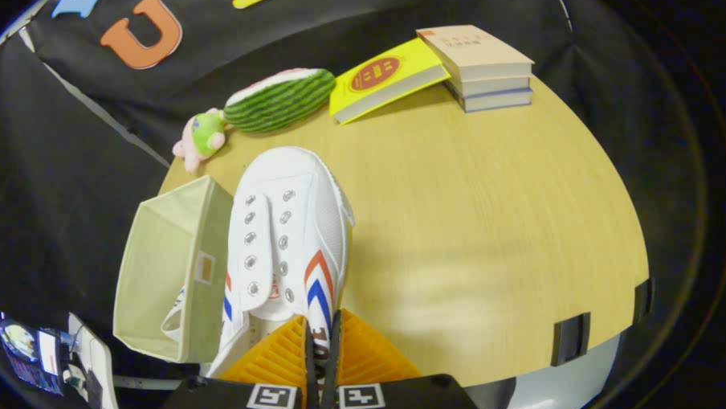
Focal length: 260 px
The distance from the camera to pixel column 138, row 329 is twenty-six centimetres.
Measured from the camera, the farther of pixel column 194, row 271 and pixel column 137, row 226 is pixel column 137, row 226.
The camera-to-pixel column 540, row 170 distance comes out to thirty-eight centimetres.
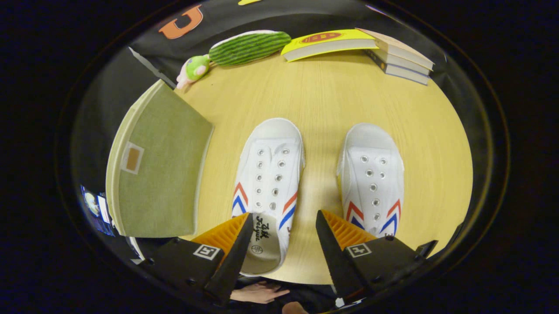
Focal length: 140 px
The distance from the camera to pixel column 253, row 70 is thirty-four centimetres.
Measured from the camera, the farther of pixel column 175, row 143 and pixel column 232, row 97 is pixel column 232, row 97.
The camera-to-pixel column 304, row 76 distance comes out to twenty-eight centimetres.
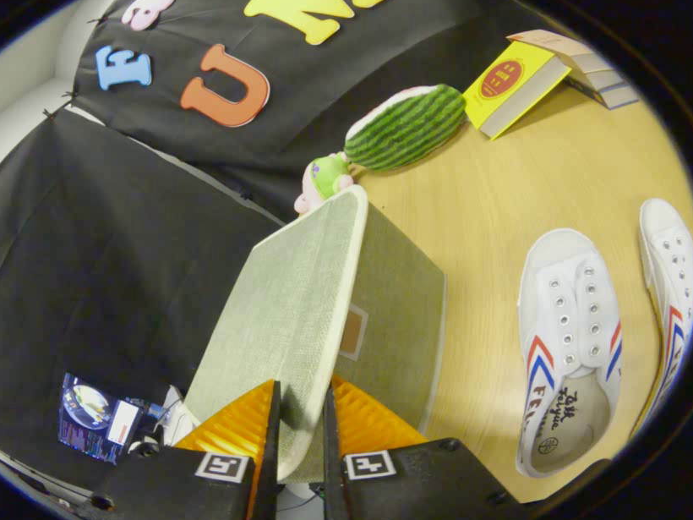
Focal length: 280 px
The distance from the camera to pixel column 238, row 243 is one hundred ten centimetres.
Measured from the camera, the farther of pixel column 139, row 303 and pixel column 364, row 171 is pixel column 139, row 303.
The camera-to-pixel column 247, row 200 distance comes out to one hundred eighteen centimetres.
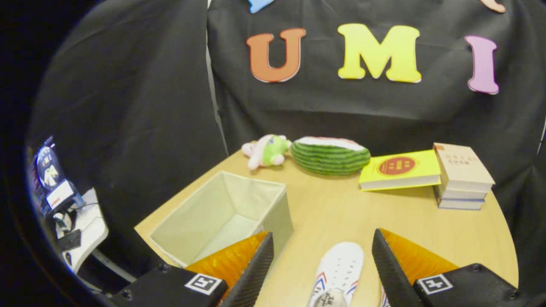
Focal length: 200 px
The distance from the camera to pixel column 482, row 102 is forty-eight centimetres.
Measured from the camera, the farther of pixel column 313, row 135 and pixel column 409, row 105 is pixel column 313, row 135.
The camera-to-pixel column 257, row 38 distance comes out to ninety-four centimetres.
